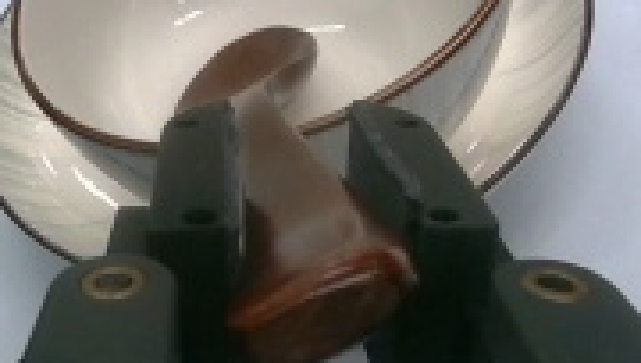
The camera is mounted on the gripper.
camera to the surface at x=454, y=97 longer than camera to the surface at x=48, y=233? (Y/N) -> N
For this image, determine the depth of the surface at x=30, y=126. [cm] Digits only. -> 22.5
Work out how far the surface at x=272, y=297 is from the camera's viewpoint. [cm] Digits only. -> 8.3
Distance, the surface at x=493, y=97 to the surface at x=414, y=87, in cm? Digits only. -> 6.9
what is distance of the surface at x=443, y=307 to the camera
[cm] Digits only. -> 8.7
